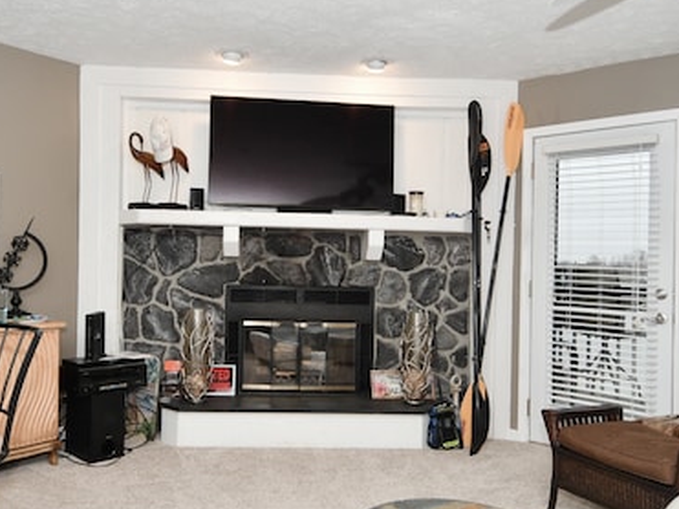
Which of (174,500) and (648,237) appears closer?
(174,500)

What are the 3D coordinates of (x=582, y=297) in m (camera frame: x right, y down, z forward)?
(1.52, 0.28, 4.24)

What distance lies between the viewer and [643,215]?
408 centimetres

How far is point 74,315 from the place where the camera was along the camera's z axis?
13.3 ft

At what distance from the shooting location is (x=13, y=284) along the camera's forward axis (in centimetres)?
374

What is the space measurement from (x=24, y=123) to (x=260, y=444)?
2.44 metres

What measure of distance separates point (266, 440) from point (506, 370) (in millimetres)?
1676

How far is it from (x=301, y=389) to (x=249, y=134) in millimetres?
1750

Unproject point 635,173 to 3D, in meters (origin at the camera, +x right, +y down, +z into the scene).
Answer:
(1.78, -0.49, 4.11)

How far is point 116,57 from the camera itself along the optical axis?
3.99 meters

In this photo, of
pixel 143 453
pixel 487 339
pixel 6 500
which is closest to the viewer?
pixel 6 500

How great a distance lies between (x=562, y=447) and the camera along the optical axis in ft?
10.0

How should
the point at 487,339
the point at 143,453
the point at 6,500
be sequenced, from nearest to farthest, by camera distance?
the point at 6,500, the point at 143,453, the point at 487,339

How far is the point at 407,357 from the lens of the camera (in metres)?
4.31

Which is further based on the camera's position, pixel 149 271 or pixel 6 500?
pixel 149 271

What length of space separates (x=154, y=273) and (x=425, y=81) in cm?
224

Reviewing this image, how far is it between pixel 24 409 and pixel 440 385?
2.69m

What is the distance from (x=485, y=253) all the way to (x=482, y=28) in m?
1.53

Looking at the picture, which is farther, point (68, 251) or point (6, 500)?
point (68, 251)

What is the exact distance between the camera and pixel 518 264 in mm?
4462

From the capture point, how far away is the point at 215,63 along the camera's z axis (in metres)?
4.12

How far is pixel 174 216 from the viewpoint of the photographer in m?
4.02

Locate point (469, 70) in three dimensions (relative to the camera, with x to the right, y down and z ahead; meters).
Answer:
(0.82, -1.17, 4.28)
